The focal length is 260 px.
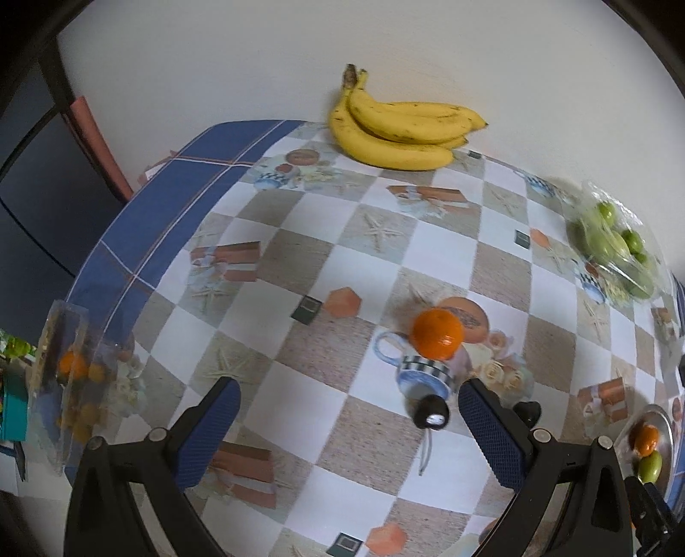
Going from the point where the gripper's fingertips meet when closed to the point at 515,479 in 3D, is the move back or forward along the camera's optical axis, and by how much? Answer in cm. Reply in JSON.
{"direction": "back", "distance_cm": 7.5}

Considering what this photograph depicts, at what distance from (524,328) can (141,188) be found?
64.6 centimetres

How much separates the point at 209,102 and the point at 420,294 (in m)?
0.604

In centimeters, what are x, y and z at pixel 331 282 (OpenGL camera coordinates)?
(-1.4, 1.7, -23.6)

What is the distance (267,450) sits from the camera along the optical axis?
0.175 metres

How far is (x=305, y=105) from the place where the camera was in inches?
14.50

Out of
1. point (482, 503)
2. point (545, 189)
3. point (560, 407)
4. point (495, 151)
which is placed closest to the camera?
point (482, 503)

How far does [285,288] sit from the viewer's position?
0.237 metres

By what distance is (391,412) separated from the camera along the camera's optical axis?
0.605ft

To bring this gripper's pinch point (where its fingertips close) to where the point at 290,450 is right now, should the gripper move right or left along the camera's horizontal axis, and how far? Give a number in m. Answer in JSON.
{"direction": "left", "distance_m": 0.043}

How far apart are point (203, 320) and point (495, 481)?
29.7 cm

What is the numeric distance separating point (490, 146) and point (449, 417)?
380 mm

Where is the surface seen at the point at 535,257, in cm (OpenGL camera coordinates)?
(20.7, 4.9, -23.3)

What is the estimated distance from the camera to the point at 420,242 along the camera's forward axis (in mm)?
249

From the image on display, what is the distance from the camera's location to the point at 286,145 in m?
0.351

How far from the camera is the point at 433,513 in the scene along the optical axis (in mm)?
143

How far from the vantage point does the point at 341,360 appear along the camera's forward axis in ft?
0.672

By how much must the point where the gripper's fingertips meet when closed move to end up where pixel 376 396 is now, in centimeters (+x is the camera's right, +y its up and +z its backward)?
(2.2, -3.8, -6.0)

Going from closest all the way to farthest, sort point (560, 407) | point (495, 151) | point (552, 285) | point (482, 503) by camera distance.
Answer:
1. point (482, 503)
2. point (560, 407)
3. point (552, 285)
4. point (495, 151)

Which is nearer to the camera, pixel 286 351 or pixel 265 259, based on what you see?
pixel 286 351

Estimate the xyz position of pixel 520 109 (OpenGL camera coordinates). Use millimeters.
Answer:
(244, 269, -234)

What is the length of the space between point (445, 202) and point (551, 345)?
0.633 ft

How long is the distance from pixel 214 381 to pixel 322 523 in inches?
5.86

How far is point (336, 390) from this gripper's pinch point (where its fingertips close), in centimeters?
7.3

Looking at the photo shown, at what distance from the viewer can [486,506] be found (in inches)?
5.48

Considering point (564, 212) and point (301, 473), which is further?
point (564, 212)

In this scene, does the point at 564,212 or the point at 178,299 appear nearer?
the point at 178,299
